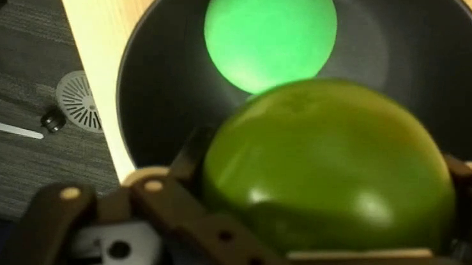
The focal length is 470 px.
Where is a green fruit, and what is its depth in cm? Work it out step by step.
Position in the image: (325, 171)
Edge pixels: (203, 167), (445, 163)
Size in pixels = sqrt((445 - 203)^2 + (167 - 163)^2) = 242 px
True size ≈ 6.3 cm
Distance from the camera = focal length * true size / size in pixels = 470 * 6.3 / 242 = 12.2 cm
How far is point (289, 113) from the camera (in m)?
0.121
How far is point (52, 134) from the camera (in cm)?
142.4
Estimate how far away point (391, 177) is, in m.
0.112
